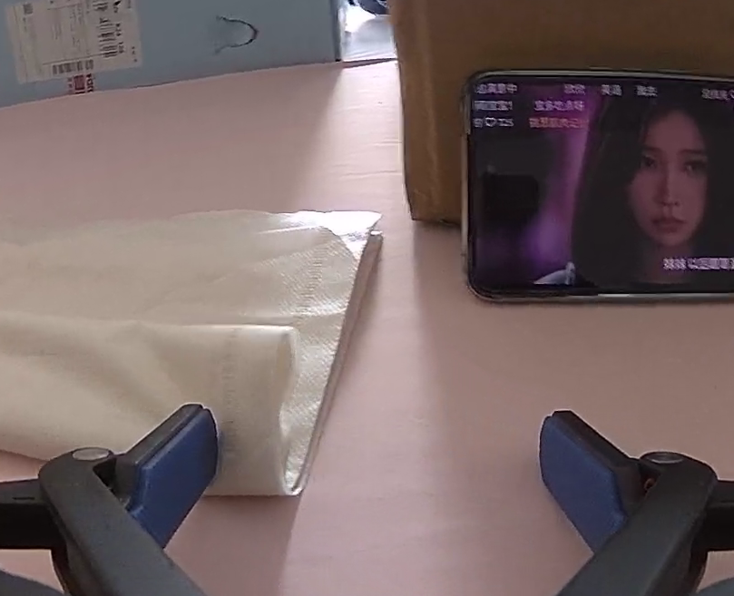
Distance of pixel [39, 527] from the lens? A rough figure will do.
Roughly 0.08 meters
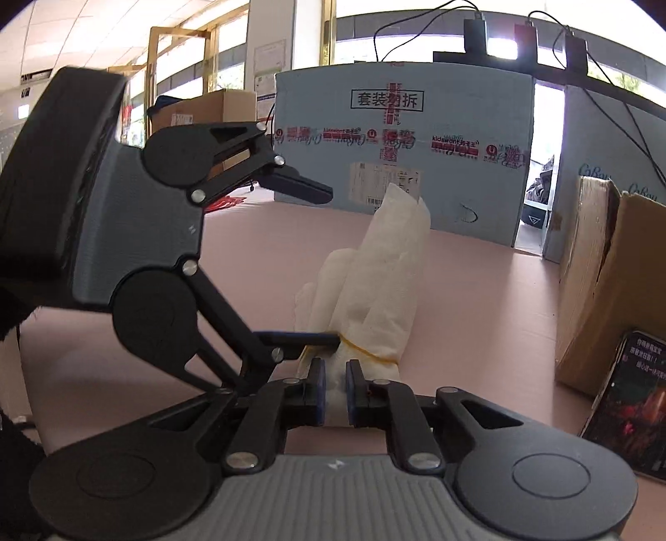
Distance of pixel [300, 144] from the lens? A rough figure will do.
Roughly 0.54 meters
